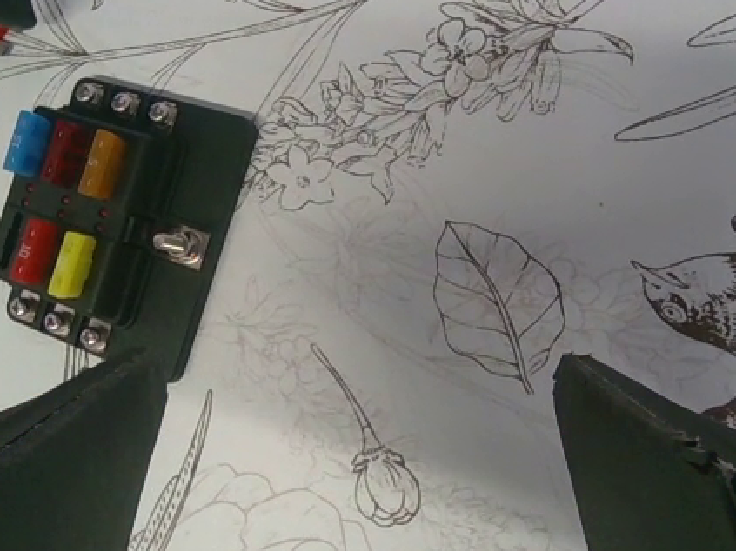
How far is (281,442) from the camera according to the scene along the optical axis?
0.200 metres

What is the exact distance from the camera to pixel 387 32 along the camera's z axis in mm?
201

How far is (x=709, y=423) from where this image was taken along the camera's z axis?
0.102 m

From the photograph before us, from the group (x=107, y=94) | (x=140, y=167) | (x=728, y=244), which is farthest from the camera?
(x=107, y=94)

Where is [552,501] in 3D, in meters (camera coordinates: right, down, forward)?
(0.048, 0.058, 0.175)

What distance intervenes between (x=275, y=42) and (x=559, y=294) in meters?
0.115

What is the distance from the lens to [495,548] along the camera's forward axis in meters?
0.178

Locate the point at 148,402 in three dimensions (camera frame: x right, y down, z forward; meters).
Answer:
(-0.045, 0.026, 0.139)

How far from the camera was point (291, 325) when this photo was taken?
0.202 metres

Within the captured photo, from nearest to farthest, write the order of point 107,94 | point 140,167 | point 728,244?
1. point 728,244
2. point 140,167
3. point 107,94

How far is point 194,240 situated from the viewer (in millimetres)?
208

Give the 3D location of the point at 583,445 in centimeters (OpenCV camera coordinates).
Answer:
(4.2, 3.3, 13.1)

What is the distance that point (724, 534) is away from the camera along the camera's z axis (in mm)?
80

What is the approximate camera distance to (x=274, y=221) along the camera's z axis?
8.15 inches

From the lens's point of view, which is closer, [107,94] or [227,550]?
[227,550]

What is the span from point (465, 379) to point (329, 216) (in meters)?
0.061

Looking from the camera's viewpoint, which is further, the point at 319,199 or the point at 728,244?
the point at 319,199

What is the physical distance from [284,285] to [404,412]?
0.052 meters

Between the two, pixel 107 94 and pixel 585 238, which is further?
pixel 107 94

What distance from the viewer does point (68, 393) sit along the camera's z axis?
0.110m

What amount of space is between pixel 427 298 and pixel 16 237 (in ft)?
0.430

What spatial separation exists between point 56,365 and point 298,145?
0.364 feet

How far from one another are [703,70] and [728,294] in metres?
0.057
